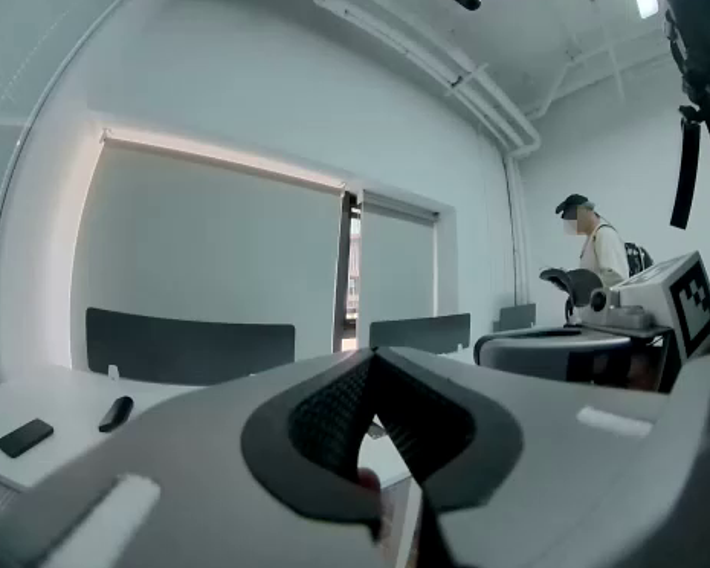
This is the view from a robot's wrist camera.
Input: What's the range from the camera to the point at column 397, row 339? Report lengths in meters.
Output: It's roughly 1.187 m from the lens.
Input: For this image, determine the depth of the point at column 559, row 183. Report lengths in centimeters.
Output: The camera is 179.4 cm from the point at column 559, row 183.
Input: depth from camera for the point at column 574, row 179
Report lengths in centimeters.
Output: I'd say 164.7 cm.
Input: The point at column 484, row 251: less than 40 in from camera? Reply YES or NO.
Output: NO
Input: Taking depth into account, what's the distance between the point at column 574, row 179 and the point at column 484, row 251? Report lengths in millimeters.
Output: roughly 1459 mm
